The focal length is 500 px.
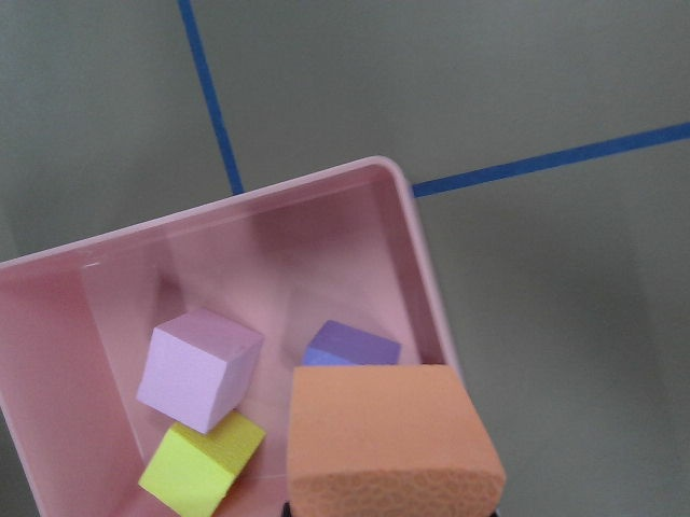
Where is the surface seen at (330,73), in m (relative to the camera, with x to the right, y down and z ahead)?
(-0.011, -0.139, 0.376)

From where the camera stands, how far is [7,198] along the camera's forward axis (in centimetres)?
46.4

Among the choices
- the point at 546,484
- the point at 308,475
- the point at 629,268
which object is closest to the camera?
the point at 308,475

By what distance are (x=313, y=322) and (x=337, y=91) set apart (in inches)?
7.05

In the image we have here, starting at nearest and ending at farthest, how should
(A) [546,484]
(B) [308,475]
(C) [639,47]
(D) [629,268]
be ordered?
(B) [308,475], (C) [639,47], (D) [629,268], (A) [546,484]

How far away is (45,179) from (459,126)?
1.204 feet

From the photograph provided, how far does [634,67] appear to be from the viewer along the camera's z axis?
1.084 feet

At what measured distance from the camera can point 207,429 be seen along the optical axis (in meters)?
0.336

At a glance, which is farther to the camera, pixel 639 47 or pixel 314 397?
pixel 639 47

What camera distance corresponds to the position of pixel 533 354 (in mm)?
380

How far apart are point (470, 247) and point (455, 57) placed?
0.137 meters

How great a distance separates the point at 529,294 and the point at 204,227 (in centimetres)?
25.6

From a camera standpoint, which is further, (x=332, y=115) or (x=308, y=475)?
(x=332, y=115)

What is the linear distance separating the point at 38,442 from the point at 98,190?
211 mm

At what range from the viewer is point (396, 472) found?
12.0cm

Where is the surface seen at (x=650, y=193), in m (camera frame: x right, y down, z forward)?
(0.210, -0.044, 0.341)

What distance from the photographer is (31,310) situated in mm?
377

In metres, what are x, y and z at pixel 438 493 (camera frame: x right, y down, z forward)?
(0.023, 0.058, 0.121)

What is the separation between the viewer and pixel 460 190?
1.207ft

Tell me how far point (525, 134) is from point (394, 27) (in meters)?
0.122

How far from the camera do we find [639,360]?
364 mm

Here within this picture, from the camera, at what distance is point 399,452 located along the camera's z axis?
126 mm

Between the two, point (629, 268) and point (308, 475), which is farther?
point (629, 268)
